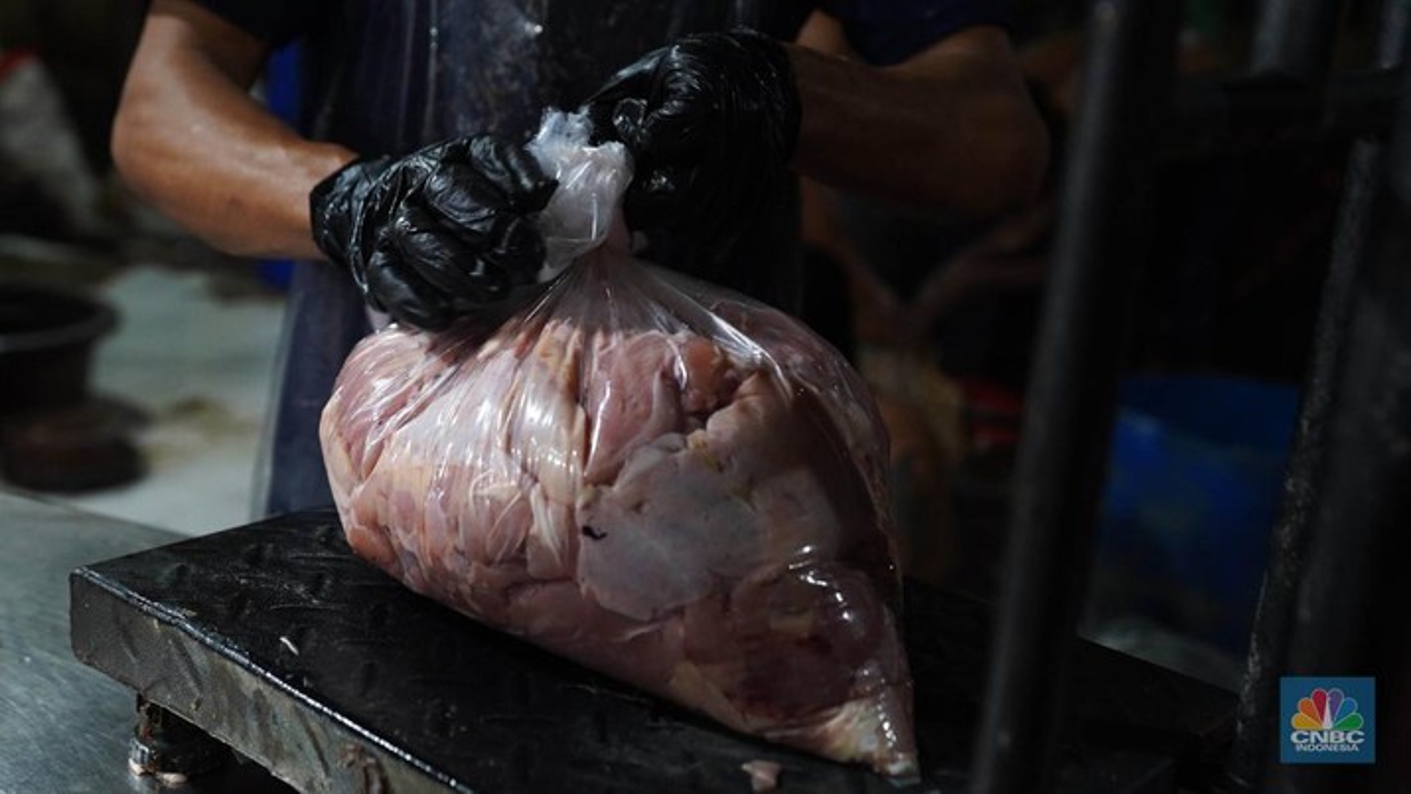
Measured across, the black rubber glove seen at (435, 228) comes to 97mm.
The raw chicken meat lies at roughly 1119mm from the camera.
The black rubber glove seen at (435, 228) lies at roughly 1195mm from the camera.
